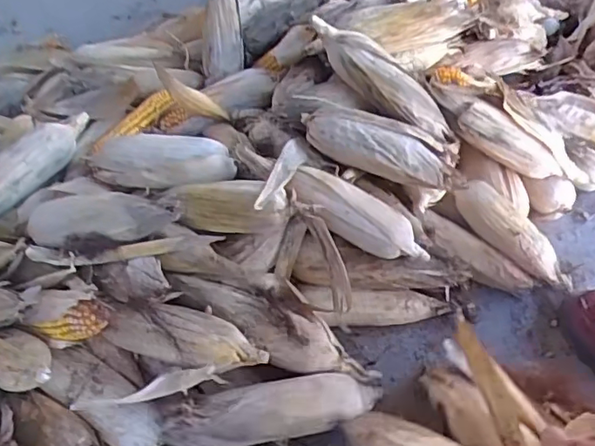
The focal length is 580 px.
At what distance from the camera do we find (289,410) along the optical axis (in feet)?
2.026

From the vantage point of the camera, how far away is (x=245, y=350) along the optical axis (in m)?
0.622

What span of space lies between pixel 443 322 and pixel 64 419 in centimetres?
46.2

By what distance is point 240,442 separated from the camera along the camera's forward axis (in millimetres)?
601

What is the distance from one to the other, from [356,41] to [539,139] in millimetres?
283

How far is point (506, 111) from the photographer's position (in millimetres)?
774

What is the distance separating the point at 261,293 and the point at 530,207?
0.407 metres

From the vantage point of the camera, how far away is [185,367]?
61.7cm

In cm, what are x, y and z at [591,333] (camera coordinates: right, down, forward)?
(34.9, 13.1, 68.8)

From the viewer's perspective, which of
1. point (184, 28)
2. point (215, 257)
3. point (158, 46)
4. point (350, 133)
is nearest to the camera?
point (215, 257)

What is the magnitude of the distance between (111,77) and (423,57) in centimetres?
46.6

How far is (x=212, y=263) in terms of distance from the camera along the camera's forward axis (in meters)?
0.657

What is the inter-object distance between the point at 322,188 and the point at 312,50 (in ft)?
0.780

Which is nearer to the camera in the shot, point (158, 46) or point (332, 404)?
point (332, 404)

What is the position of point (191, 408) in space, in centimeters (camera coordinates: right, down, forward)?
(-11.0, 19.3, 60.1)

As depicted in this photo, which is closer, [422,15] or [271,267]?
[271,267]

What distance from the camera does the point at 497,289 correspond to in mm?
777

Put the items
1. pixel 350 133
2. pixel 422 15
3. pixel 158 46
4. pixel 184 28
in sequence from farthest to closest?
pixel 184 28 > pixel 158 46 > pixel 422 15 > pixel 350 133

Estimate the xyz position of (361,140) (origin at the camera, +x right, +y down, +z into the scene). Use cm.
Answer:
(8.0, -10.2, 72.1)

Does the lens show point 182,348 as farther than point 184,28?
No

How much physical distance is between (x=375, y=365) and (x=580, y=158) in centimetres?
41.4

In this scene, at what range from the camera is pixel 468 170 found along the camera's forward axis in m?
0.810

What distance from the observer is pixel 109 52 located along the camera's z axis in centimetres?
90.7
